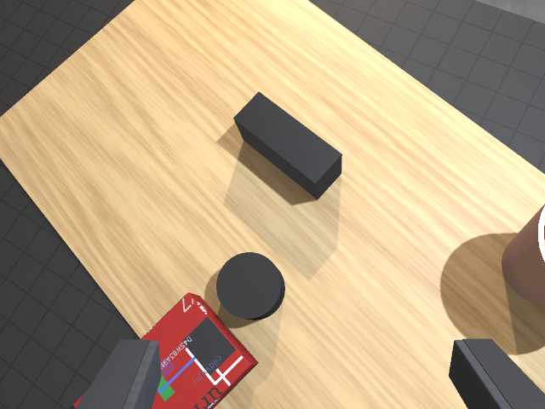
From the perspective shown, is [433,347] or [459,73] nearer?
[433,347]

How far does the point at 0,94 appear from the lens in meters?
0.46

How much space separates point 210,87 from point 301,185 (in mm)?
135

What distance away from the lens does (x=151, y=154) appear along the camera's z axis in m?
0.41

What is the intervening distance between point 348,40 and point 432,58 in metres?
0.08

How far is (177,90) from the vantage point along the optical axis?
424mm

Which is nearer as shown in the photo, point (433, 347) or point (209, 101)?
point (433, 347)

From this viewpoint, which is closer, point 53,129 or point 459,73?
point 459,73

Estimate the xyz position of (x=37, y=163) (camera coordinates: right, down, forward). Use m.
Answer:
(-0.228, -0.040, 0.422)

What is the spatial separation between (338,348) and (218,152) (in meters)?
0.20

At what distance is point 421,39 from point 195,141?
8.93 inches

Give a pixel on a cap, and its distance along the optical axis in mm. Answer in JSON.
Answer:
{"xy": [250, 286], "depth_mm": 331}

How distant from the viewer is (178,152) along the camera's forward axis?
404 millimetres

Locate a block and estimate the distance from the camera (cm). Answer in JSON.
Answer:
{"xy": [289, 145], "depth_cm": 34.5}

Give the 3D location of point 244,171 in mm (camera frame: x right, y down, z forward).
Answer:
(-25, -29, 390)

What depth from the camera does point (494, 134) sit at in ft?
1.22

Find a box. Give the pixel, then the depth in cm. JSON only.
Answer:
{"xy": [196, 357], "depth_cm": 31.8}

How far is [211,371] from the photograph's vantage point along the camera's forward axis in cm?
31.4

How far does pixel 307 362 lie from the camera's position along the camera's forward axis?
1.107ft

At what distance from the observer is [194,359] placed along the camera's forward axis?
318mm
